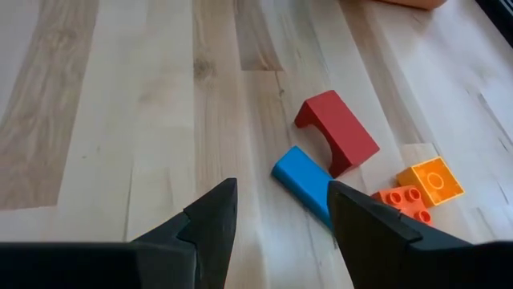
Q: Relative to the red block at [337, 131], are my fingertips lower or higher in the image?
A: lower
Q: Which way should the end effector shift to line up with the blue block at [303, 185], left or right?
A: right
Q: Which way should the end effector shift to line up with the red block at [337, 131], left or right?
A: right
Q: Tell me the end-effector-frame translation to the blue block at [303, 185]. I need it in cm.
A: right: 2.0 cm, down: 3.4 cm, forward: 6.6 cm
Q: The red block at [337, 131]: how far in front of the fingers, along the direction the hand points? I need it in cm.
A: 8.7 cm
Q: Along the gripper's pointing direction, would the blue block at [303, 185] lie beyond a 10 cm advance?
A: nope
